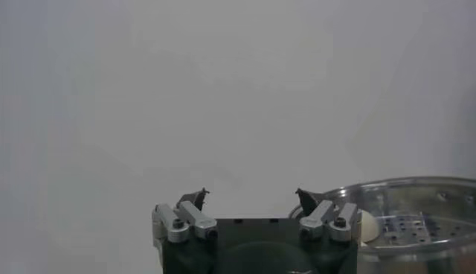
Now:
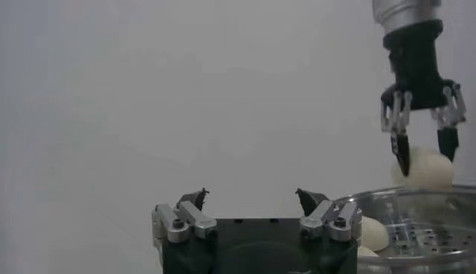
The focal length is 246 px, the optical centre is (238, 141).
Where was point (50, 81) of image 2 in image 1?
[37, 68]
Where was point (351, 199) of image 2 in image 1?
[342, 191]
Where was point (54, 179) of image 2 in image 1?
[42, 170]
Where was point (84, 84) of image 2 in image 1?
[73, 72]
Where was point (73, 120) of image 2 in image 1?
[61, 109]
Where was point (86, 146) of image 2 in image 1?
[75, 136]
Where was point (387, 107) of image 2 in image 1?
moved
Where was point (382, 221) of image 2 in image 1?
[373, 213]
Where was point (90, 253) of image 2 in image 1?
[80, 244]
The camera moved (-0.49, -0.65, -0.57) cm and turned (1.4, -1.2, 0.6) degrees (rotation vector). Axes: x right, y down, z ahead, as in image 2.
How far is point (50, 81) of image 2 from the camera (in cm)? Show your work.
Match in image 1: (37, 68)
Lens distortion: small
Without the rotation = (37, 68) rotated by (-1.4, 1.2, -0.6) degrees = (46, 78)
Shift in x = 46 - 50 = -4 px, too small to triangulate
Estimated depth ≈ 59.3 cm
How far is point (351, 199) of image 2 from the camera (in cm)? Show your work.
Match in image 1: (342, 191)
Lens distortion: small
Without the rotation = (342, 191) rotated by (-1.4, 1.2, -0.6) degrees = (349, 197)
Shift in x = 349 - 351 = -2 px, too small to triangulate
Estimated depth ≈ 49.5 cm
